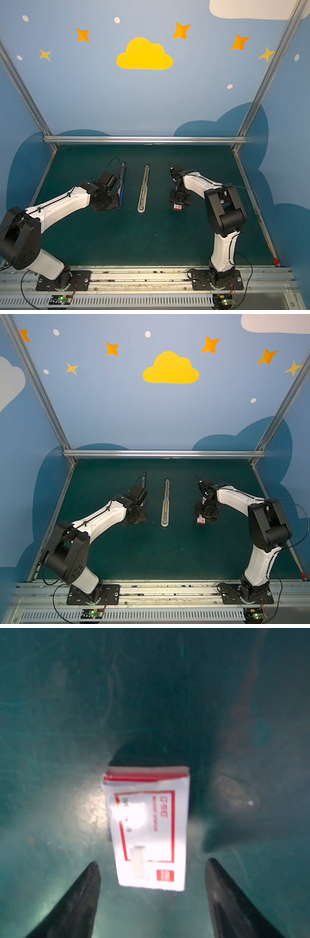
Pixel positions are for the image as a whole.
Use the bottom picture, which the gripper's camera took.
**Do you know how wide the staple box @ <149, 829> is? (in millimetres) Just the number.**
37

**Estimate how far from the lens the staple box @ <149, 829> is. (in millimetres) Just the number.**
81

